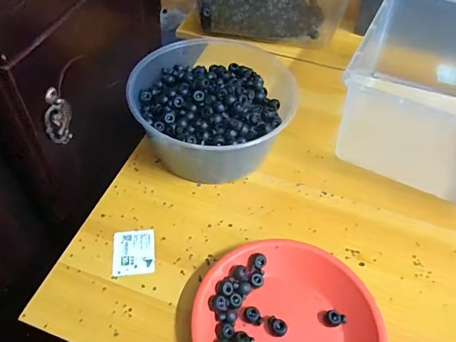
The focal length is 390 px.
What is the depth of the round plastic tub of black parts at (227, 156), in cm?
57.2
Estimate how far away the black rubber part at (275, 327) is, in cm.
42.6
